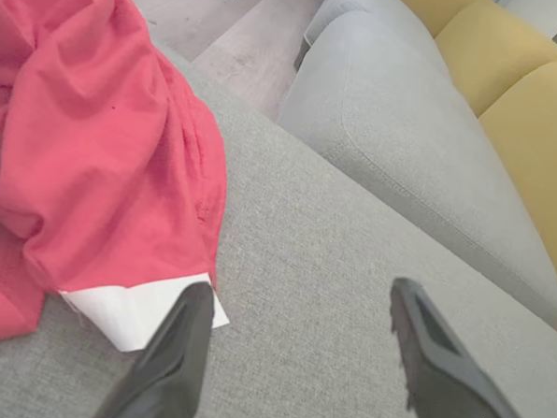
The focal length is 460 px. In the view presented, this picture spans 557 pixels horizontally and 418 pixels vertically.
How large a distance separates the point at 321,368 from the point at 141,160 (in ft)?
0.450

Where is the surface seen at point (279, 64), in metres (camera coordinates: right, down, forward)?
(0.007, -0.537, 1.776)

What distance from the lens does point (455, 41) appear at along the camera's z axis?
2.335 metres

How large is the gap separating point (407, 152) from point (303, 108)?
230mm

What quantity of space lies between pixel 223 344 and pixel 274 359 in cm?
2.8

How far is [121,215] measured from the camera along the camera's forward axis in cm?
21.1

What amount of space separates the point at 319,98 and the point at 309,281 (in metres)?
0.610

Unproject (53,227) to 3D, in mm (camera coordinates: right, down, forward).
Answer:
(-85, 7, 176)

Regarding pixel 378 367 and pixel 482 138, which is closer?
pixel 378 367

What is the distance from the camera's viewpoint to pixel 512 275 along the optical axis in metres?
0.719

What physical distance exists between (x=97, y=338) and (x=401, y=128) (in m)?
0.656

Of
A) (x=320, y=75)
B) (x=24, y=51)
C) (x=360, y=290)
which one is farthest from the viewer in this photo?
(x=320, y=75)

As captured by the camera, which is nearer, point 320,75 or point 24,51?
point 24,51

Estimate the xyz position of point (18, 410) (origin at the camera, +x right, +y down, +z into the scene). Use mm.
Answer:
(-87, 67, 149)

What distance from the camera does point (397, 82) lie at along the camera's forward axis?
3.175ft

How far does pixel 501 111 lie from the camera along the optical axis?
60.92 inches

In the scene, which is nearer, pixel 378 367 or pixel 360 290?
pixel 378 367

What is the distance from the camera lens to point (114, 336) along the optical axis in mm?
164

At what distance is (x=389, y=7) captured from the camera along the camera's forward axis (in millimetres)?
1960

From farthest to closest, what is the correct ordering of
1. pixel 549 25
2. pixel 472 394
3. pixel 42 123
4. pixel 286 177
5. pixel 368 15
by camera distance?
pixel 549 25, pixel 368 15, pixel 286 177, pixel 42 123, pixel 472 394

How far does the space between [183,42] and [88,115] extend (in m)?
1.266

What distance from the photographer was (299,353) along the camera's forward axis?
0.232 metres

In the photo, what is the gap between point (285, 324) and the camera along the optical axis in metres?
0.241
